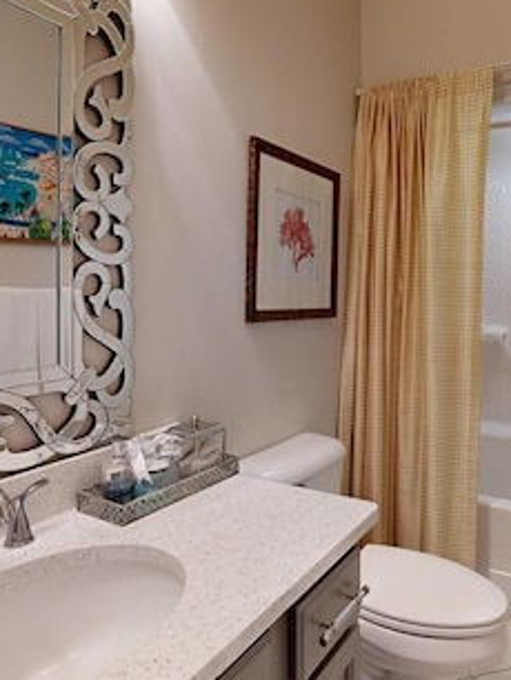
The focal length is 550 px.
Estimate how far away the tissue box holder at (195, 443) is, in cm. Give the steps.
Opposite edges: (193, 417), (193, 474)
Physical size ~ 14.0 cm
Size in pixels = 474 - 417 = 57 px
Depth = focal length * physical size / size in pixels = 550 * 14.0 / 57 = 135.1 cm
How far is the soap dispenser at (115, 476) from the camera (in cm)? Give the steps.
Opposite edges: (124, 441), (115, 502)
Physical size ~ 12.9 cm
Size in pixels = sqrt((124 - 115)**2 + (502 - 441)**2) = 62 px
Depth = focal length * physical size / size in pixels = 550 * 12.9 / 62 = 114.4 cm
